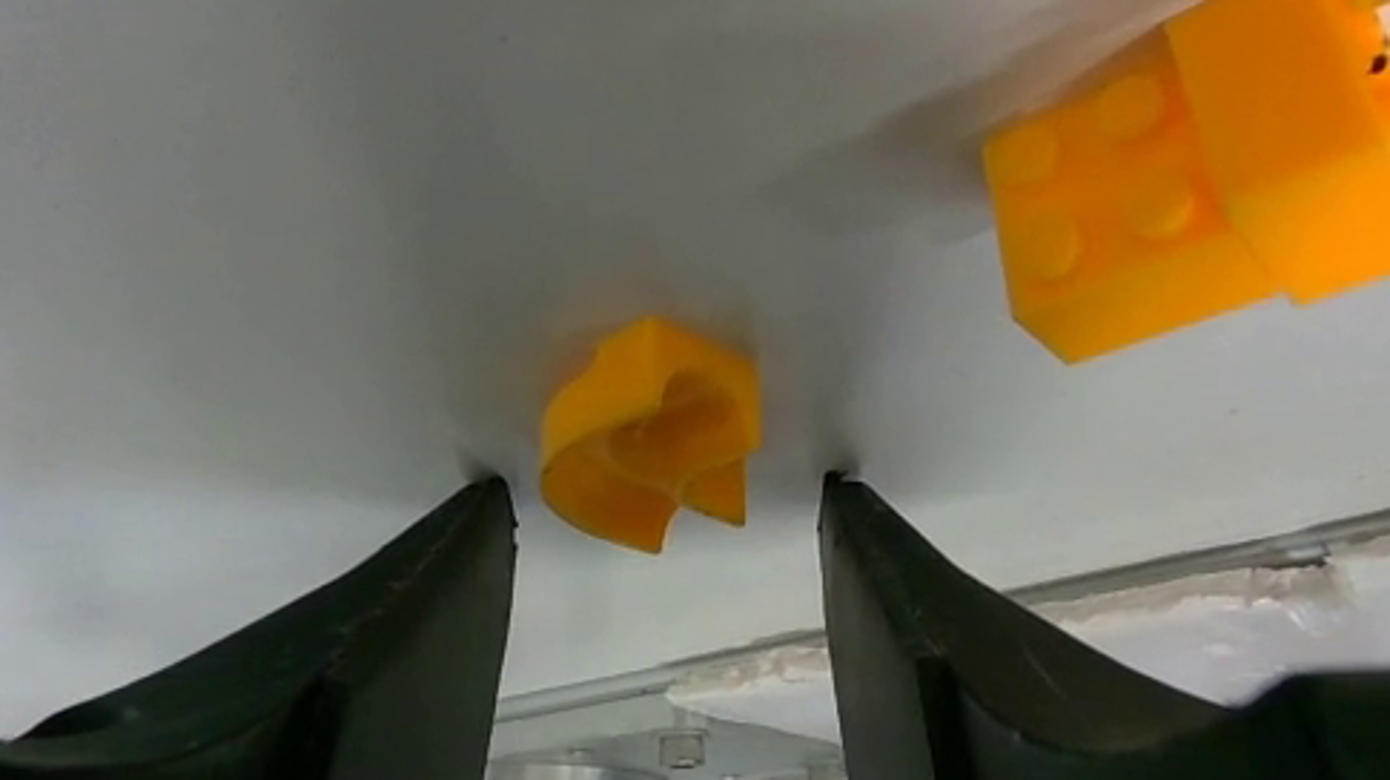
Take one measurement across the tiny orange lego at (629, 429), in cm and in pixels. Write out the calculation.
Physical span ≈ 2.2 cm
Endpoints: (543, 411), (750, 455)
Span in pixels = √((750 - 543)² + (455 - 411)²) = 212 px
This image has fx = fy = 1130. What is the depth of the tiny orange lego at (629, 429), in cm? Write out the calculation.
Distance = focal length × physical span / span in pixels = 1130 × 2.2 / 212 = 11.7 cm
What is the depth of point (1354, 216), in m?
0.07
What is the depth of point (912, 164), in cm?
8.8
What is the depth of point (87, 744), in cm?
6.1
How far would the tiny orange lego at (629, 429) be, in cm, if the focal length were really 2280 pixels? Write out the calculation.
Distance = focal length × physical span / span in pixels = 2280 × 2.2 / 212 = 23.7 cm
